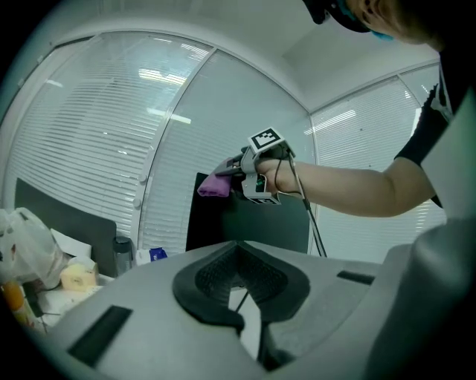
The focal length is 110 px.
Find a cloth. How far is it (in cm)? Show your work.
Location: (214, 185)
Edges: (201, 184), (231, 185)
Size in pixels = sqrt((231 - 201)^2 + (185 - 184)^2) = 30 px
Physical size: about 8.0 cm
Distance = focal length * physical size / size in pixels = 110 * 8.0 / 30 = 29.3 cm
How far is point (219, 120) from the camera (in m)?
0.538
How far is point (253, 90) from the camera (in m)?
0.691
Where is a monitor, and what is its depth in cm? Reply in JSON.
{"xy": [223, 222], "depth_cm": 33.0}
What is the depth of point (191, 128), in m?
0.465
